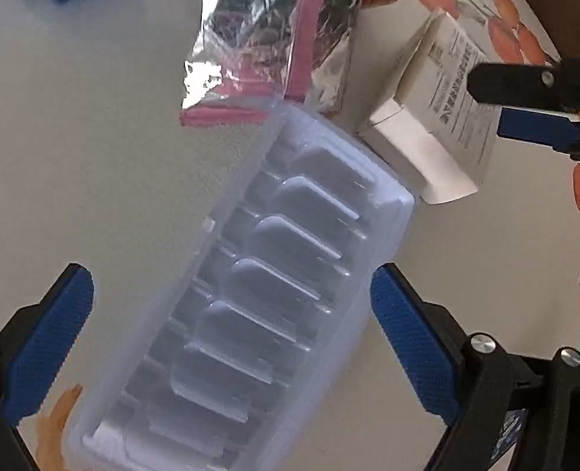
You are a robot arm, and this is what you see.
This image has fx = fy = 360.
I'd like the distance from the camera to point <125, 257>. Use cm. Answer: Roughly 12.3 cm.
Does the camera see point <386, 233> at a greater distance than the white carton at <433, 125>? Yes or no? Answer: yes
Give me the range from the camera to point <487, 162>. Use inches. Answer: Point <487, 162> sits about 6.2 in away.
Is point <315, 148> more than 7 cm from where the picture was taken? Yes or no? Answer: yes
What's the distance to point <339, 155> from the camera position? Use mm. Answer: It's 157 mm away.
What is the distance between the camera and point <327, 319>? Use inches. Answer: The camera is 6.1 in from point <327, 319>.
